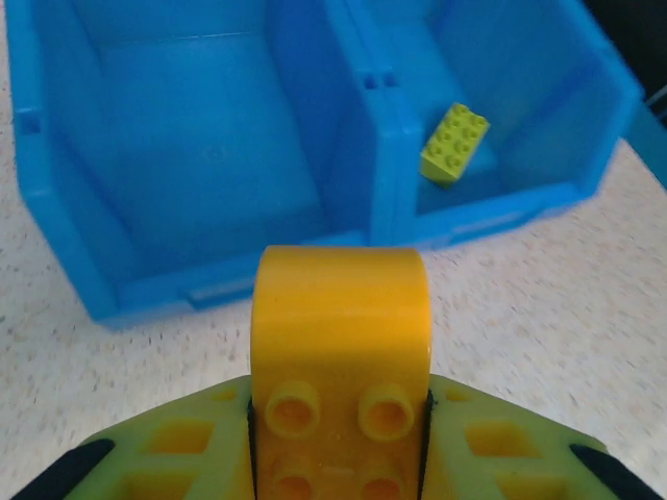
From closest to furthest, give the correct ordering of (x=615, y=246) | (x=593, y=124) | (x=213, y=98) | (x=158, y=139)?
(x=593, y=124) → (x=158, y=139) → (x=213, y=98) → (x=615, y=246)

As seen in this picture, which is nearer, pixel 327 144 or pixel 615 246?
pixel 327 144

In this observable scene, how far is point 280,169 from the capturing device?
11.40 inches

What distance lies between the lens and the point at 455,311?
279 mm

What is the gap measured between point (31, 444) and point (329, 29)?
263 millimetres

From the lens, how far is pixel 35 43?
0.170m

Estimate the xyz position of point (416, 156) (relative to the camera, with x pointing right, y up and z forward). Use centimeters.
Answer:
(4.0, 4.4, 19.4)

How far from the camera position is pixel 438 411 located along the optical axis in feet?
0.236

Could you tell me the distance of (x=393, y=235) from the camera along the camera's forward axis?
0.223 meters

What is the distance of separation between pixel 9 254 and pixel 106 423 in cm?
11.7

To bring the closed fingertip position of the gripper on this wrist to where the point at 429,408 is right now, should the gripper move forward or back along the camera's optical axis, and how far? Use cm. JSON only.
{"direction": "back", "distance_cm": 1.8}

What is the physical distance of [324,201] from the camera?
0.896 feet

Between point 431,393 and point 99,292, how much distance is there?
0.159 metres

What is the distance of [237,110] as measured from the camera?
0.302 metres

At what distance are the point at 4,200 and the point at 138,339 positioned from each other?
12.5 centimetres

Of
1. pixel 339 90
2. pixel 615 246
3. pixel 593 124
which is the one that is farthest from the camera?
pixel 615 246

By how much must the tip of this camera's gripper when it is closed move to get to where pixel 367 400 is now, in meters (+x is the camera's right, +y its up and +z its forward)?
(0.005, 0.007, -0.021)

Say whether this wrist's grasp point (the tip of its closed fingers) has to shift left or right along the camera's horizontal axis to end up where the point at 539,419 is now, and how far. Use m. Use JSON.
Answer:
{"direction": "right", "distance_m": 0.034}

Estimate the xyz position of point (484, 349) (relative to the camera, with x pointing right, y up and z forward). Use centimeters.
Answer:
(10.1, -6.7, 27.2)

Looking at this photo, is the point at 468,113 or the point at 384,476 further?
the point at 468,113

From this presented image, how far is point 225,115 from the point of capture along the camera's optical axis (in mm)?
300

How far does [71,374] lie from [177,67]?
0.743 ft

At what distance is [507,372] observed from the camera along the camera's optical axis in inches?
10.61

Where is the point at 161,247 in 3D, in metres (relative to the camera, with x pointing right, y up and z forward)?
(-0.108, 0.001, 0.254)

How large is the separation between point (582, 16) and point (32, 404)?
384 millimetres

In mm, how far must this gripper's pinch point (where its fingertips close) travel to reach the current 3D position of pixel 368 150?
130

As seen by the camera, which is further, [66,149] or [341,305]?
[66,149]
